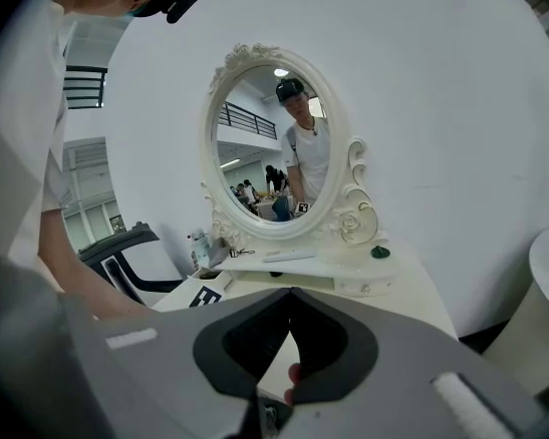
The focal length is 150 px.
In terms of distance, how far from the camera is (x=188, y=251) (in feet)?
3.015

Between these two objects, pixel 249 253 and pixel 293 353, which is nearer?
pixel 293 353

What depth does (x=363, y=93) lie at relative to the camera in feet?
0.938

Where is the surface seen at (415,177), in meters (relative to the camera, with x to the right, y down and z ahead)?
(0.377, -0.113, 0.303)

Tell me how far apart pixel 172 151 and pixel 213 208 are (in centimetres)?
39.0

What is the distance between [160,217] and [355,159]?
120.2 centimetres

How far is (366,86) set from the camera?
27.5cm

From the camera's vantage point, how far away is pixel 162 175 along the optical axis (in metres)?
0.777

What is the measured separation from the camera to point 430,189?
11.52 inches

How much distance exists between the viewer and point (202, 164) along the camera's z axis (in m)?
0.584

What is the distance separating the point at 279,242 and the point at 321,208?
8.00 inches

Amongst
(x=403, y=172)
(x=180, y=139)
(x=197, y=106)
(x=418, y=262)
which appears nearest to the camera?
(x=403, y=172)

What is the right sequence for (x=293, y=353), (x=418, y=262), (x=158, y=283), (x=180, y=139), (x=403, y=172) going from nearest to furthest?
(x=293, y=353) < (x=403, y=172) < (x=418, y=262) < (x=180, y=139) < (x=158, y=283)

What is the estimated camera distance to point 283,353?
28.3cm

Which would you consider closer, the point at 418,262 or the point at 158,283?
the point at 418,262

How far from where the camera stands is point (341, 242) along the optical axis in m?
0.456

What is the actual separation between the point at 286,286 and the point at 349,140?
497mm

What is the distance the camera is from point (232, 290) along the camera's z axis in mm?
555

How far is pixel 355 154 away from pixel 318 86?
0.217 meters

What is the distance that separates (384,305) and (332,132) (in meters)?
0.482

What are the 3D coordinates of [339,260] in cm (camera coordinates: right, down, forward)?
(19.0, 12.2, 41.6)

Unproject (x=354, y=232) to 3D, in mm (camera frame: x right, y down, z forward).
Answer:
(243, 39, 423)

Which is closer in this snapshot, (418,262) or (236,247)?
(418,262)
